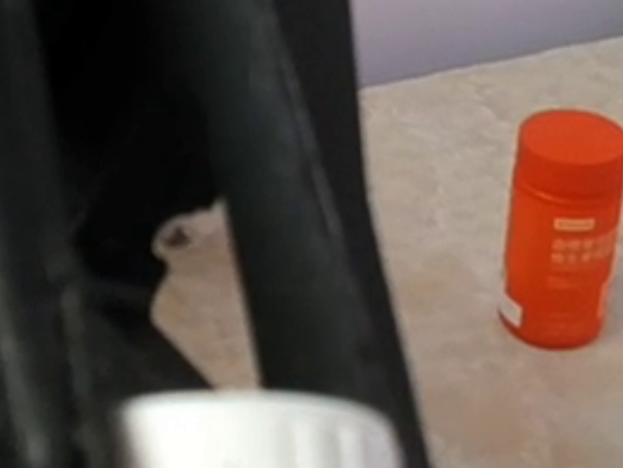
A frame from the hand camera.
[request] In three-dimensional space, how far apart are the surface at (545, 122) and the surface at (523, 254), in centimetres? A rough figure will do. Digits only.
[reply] 6
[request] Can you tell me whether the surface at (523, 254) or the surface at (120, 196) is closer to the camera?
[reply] surface at (120, 196)
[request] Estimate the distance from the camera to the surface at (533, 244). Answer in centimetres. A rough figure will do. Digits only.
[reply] 57
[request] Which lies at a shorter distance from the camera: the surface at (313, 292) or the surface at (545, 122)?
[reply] surface at (313, 292)
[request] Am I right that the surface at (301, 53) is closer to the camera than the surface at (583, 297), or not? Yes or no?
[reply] yes
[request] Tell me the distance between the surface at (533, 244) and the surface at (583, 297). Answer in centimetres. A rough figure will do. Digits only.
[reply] 4
